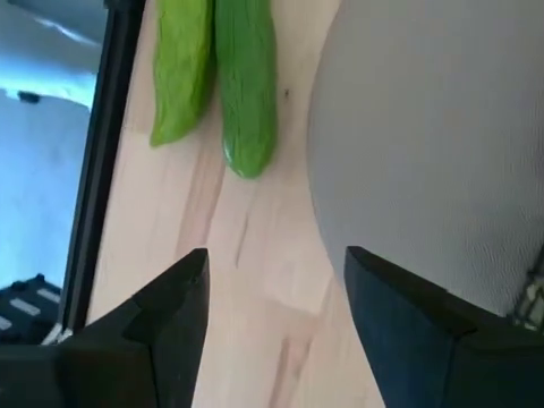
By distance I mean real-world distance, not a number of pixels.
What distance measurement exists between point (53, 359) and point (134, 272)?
0.270 meters

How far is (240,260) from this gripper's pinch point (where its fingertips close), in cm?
15.4

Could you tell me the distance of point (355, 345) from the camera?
0.809ft

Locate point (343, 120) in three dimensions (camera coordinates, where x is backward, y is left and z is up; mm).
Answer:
(-230, -44, 51)

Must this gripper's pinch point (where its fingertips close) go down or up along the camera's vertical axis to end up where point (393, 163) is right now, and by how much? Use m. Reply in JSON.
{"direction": "up", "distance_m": 0.043}

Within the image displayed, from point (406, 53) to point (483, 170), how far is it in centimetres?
7.9

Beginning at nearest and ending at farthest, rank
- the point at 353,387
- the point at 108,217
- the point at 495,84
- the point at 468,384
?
1. the point at 468,384
2. the point at 495,84
3. the point at 353,387
4. the point at 108,217

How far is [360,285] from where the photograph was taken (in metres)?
0.096

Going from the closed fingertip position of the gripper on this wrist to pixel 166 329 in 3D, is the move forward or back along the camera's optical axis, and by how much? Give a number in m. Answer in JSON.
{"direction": "back", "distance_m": 0.050}

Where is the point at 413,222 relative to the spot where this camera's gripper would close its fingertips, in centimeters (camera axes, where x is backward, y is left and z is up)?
(-11.6, -8.2, 0.7)

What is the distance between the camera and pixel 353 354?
247mm

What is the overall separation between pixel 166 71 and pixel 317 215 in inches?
5.15

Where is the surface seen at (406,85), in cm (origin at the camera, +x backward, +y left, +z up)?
(-21.9, -7.7, 6.9)

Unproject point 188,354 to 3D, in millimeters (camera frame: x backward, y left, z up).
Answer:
(-75, 17, -31)

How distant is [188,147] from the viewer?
0.260m

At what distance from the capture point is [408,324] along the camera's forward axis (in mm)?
75

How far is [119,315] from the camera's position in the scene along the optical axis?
6.2 cm

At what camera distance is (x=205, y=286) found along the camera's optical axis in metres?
0.091

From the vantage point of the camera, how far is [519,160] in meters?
0.209

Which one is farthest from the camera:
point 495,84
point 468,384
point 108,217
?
point 108,217

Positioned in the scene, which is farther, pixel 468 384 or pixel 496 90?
pixel 496 90

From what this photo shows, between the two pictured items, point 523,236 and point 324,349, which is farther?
point 324,349

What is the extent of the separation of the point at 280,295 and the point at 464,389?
0.653ft

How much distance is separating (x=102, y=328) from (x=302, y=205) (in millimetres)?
193

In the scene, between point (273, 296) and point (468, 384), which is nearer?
point (468, 384)

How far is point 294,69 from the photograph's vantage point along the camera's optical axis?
9.31 inches

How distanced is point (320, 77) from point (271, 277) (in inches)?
5.31
